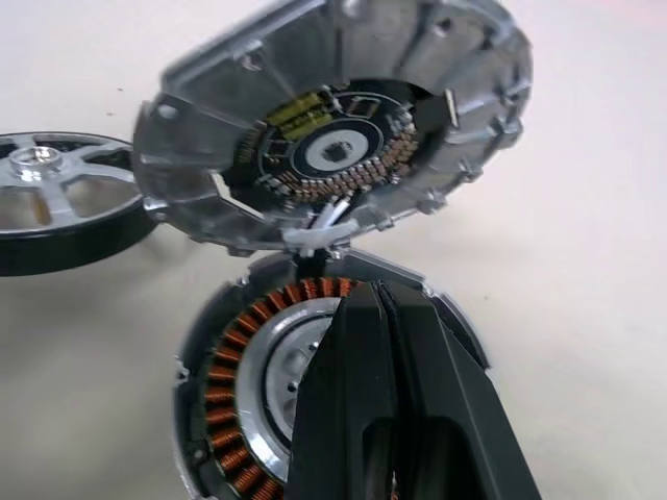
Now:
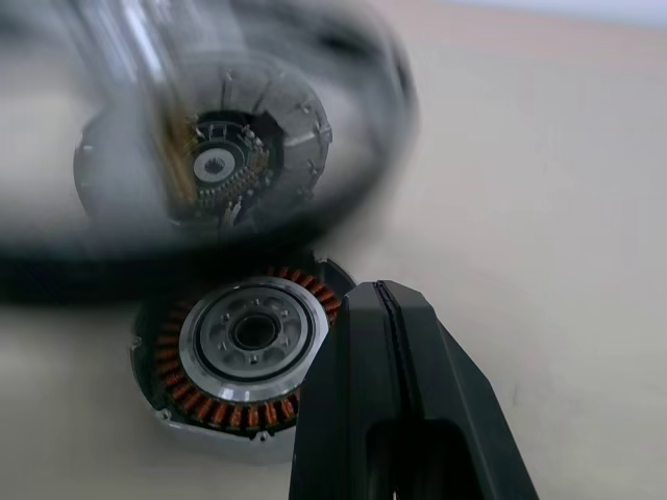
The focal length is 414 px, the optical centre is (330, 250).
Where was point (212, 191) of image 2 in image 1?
[318, 181]
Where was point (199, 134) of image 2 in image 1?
[337, 108]
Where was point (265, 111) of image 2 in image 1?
[445, 90]
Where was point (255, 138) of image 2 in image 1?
[410, 122]
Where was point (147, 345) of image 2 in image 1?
[194, 377]
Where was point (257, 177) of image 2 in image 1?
[384, 172]
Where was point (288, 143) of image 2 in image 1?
[451, 137]
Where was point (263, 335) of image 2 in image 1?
hidden
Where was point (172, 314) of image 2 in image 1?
[231, 332]
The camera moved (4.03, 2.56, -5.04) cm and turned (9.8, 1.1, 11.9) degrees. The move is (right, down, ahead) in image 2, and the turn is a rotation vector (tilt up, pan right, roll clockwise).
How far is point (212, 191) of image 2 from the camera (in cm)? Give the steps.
In image 1: (318, 181)
Lens distortion: small
Without the rotation = (318, 181) rotated by (-9.8, -1.1, -11.9) degrees = (304, 257)
Shift in x = 304 - 212 = 92 px
Pixels from centre = 304 - 330 = -26 px
Depth = (focal length * move right - pixels from centre * move ahead) / shift = (414 * 4.03 - (-26) * (-5.04)) / 92 = (1668.42 - 131.04) / 92 = 1537.38 / 92 = 16.7 cm
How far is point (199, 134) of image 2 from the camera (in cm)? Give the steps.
In image 1: (337, 108)
Lens distortion: small
Without the rotation = (337, 108) rotated by (-9.8, -1.1, -11.9) degrees = (308, 185)
Shift in x = 308 - 199 = 109 px
Pixels from centre = 308 - 330 = -22 px
Depth = (focal length * move right - pixels from centre * move ahead) / shift = (414 * 4.03 - (-22) * (-5.04)) / 109 = (1668.42 - 110.88) / 109 = 1557.54 / 109 = 14.3 cm
